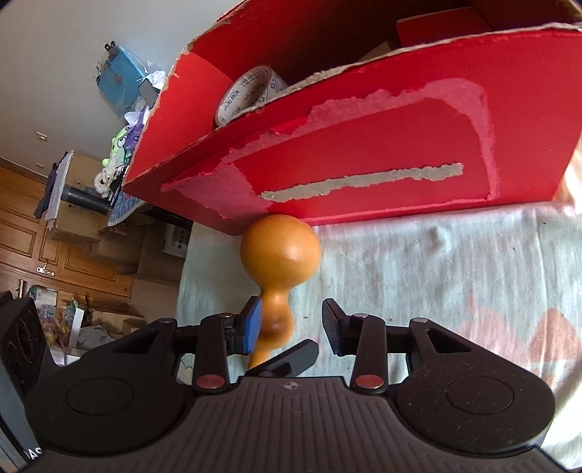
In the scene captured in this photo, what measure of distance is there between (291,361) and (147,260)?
119.9cm

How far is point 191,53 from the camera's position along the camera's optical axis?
0.768 ft

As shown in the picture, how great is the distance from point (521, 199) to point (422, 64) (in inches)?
4.69

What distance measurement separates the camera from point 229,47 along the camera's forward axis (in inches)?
9.14

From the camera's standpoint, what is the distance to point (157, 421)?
3.9 centimetres

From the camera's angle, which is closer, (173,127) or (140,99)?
(173,127)

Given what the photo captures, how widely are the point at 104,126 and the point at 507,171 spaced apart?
134.0 cm

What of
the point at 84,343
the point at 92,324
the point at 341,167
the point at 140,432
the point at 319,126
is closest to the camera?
the point at 140,432

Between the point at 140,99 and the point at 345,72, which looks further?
the point at 140,99

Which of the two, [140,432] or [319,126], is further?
[319,126]

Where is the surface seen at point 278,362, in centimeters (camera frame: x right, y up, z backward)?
(-0.8, -6.6, -13.1)

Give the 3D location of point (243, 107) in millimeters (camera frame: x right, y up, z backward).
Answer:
(-57, 149, -284)

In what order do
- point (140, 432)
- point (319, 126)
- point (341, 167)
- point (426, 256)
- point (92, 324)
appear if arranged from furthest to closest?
point (92, 324)
point (426, 256)
point (341, 167)
point (319, 126)
point (140, 432)

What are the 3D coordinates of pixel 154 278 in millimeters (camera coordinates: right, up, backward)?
(-665, -199, -1162)

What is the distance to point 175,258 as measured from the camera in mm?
1245

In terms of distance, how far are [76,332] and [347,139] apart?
7.327ft

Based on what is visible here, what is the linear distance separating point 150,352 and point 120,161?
92.5cm

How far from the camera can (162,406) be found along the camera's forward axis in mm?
44

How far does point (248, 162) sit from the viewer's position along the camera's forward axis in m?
0.13

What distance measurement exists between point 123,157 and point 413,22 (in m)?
0.90

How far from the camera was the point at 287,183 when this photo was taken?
0.14 m

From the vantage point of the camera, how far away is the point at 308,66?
256mm

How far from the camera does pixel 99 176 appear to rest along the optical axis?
827 millimetres
